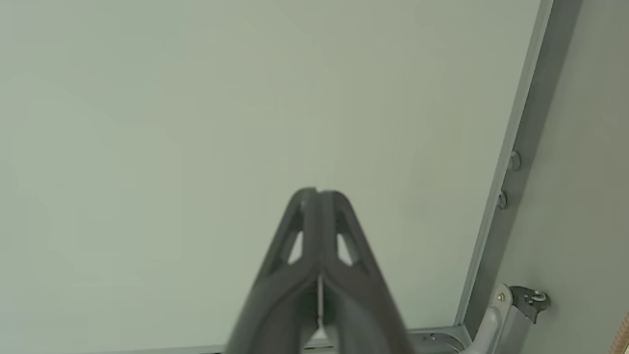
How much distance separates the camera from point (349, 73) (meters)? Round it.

0.72 meters

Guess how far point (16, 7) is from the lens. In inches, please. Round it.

24 inches

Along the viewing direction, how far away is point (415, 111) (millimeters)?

763 millimeters

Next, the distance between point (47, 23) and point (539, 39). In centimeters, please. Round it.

71 centimeters

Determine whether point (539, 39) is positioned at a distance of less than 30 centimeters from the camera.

No

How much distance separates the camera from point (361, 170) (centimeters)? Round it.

81 centimeters

